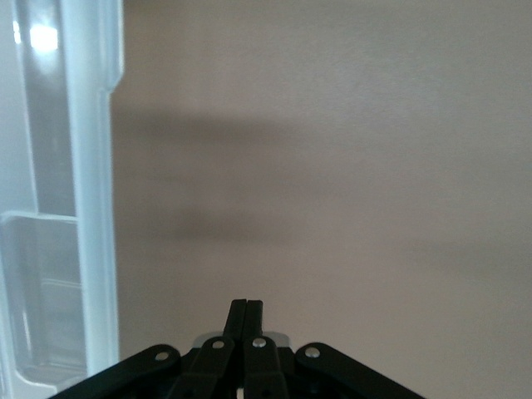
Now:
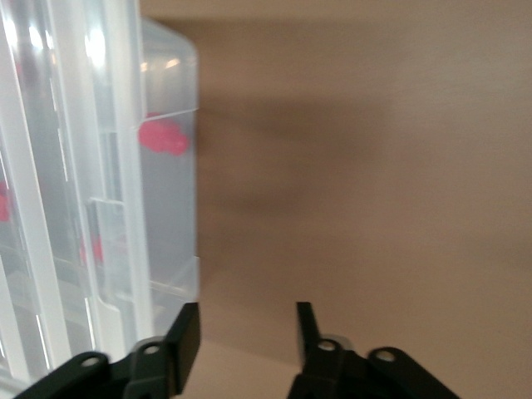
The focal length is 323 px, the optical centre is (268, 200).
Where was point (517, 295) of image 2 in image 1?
[328, 267]
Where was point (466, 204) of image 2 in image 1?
[268, 174]
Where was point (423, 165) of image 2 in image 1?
[221, 134]
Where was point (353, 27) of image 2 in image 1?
out of view
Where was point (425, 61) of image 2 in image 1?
[205, 19]
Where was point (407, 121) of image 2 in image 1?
[198, 85]
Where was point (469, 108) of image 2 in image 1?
[255, 70]
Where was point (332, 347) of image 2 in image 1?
on the gripper
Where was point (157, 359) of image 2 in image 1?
on the gripper
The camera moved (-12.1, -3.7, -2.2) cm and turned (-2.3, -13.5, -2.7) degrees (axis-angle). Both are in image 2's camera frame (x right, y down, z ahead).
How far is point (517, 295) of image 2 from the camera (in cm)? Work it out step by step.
In image 1: (328, 267)
Lens distortion: small
With the camera's turn undone = (328, 267) rotated by (2.3, 13.5, 2.7) degrees = (408, 263)
Parallax in x = 408 - 517 = -109 px
Pixels from centre = 408 - 268 = 140 px
Depth = (focal length × move right - pixels from centre × move ahead) / parallax = (323 × (-12.1) - 140 × (-2.2)) / (-109) = (-3908.3 - (-308)) / (-109) = -3600.3 / (-109) = 33.0 cm
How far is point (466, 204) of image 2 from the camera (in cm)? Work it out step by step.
In image 1: (268, 174)
Lens distortion: small
With the camera's turn undone = (268, 174) rotated by (2.3, 13.5, 2.7) degrees = (347, 162)
Parallax in x = 347 - 466 = -119 px
Pixels from centre = 347 - 268 = 79 px
Depth = (focal length × move right - pixels from centre × move ahead) / parallax = (323 × (-12.1) - 79 × (-2.2)) / (-119) = (-3908.3 - (-173.8)) / (-119) = -3734.5 / (-119) = 31.4 cm
